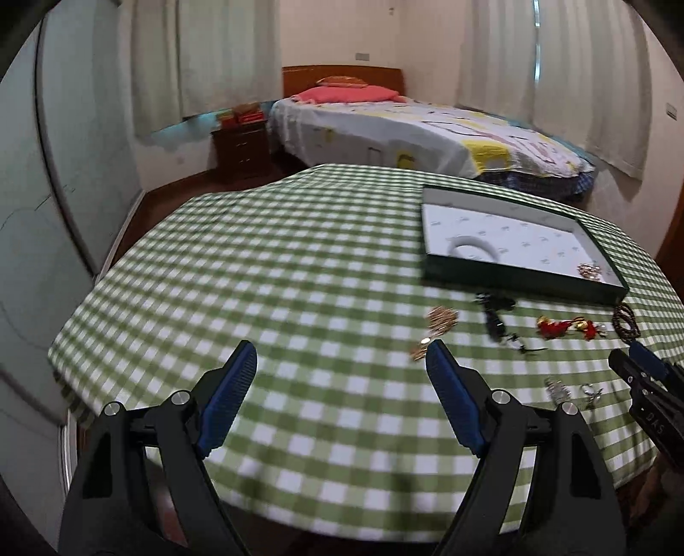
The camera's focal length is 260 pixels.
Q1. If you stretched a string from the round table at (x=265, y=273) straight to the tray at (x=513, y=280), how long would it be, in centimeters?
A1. Best guess: 28 cm.

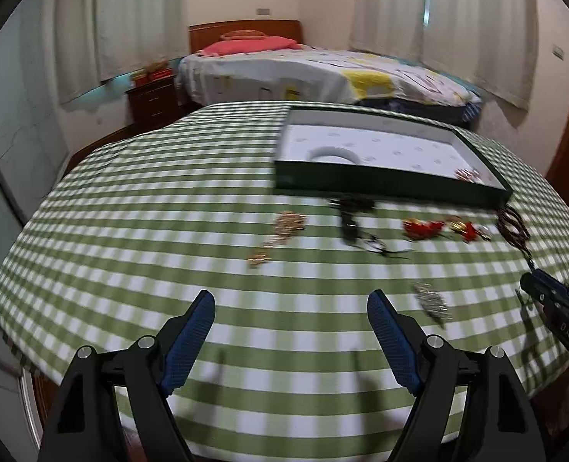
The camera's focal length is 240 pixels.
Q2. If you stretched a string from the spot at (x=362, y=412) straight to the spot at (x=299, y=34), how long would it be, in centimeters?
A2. Best guess: 324 cm.

